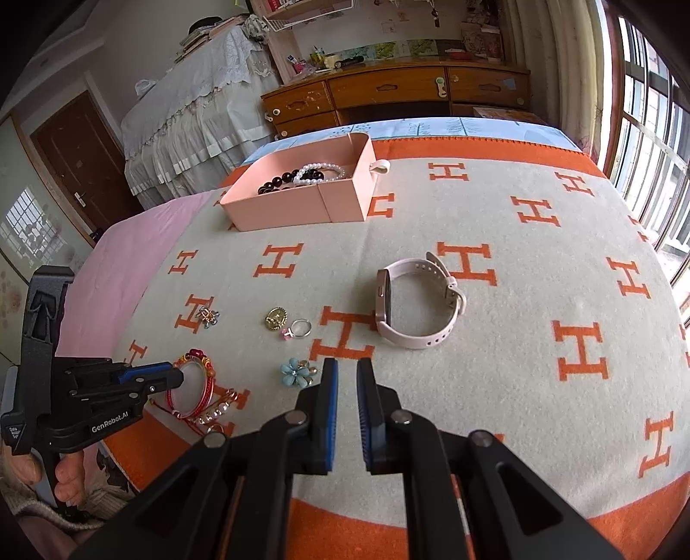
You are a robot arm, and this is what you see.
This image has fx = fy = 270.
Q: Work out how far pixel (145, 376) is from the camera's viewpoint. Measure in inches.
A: 6.4 inches
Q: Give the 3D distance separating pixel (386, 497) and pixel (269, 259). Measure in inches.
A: 9.0 inches
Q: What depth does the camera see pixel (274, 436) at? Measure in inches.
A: 2.6 inches
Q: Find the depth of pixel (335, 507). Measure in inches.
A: 4.6 inches
